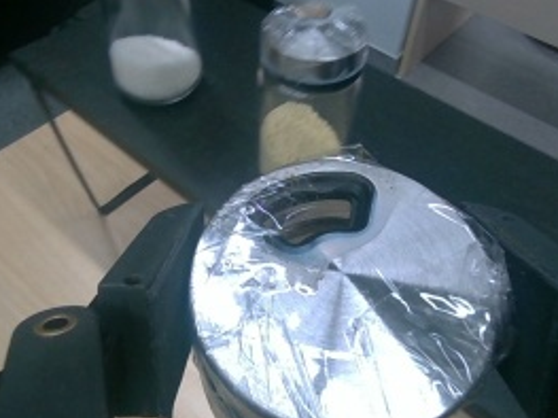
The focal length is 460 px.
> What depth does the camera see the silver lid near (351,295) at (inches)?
about 3in
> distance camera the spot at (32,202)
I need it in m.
about 0.66m
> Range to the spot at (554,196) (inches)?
about 14in
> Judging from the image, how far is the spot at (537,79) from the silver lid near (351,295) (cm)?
about 212cm
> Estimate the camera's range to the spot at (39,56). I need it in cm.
about 43cm
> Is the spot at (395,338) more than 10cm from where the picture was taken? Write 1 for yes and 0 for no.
0
